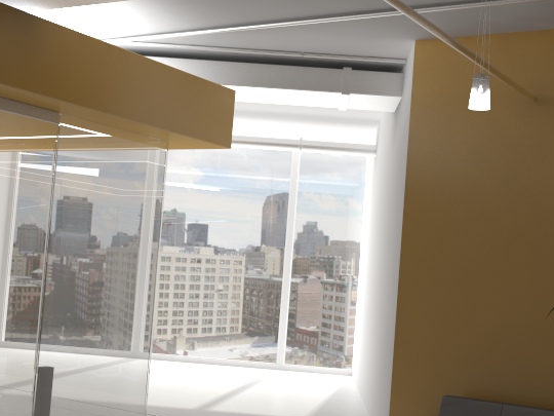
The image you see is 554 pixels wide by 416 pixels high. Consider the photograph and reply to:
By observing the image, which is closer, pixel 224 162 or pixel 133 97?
pixel 133 97

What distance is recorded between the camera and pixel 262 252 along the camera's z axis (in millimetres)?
17992

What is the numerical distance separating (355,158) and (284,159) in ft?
4.60

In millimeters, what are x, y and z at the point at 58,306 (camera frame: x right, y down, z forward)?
(-2221, 1004, 9231)

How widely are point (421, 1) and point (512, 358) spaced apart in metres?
3.62

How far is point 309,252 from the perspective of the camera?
1795 cm

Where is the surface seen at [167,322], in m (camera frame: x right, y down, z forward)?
(-2.16, 2.26, 17.95)

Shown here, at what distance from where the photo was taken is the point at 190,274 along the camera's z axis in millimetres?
17995

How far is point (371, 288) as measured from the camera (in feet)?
45.7

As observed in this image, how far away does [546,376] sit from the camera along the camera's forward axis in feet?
29.2

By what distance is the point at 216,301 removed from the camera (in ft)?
58.9

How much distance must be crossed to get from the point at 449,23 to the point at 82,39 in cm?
367

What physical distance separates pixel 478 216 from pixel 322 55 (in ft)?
9.42

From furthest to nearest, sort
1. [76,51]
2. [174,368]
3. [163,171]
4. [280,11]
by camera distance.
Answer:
1. [174,368]
2. [163,171]
3. [280,11]
4. [76,51]

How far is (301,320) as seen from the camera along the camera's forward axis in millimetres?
17856

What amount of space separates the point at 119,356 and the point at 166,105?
2.81 metres

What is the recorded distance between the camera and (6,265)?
8.66 metres

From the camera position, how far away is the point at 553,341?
888 cm

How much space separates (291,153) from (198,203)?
2.11 meters

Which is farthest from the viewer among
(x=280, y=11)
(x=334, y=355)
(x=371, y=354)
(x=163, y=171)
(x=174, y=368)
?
(x=334, y=355)

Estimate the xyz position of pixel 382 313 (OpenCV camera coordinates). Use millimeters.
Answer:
(1347, 1355, 11641)

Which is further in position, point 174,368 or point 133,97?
point 174,368

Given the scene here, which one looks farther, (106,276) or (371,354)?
(371,354)
